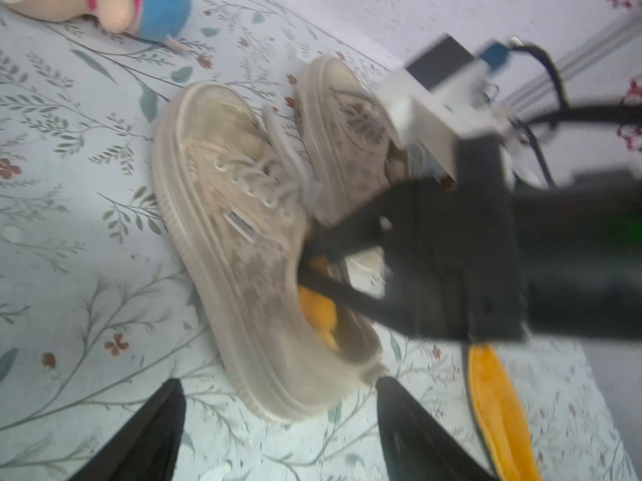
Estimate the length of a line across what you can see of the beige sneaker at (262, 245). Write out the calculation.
Actual size: about 8.3 cm
Endpoints: (192, 277), (307, 225)
Apparent size = sqrt((307 - 192)^2 + (277 - 225)^2) = 126 px
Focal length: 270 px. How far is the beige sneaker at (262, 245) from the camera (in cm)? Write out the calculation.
Depth = focal length * actual size / apparent size = 270 * 8.3 / 126 = 17.8 cm
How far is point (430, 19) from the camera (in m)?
0.474
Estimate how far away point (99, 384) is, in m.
0.156
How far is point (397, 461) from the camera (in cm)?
8.0
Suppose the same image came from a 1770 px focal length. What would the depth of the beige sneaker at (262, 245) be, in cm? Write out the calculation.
Depth = focal length * actual size / apparent size = 1770 * 8.3 / 126 = 116.6 cm
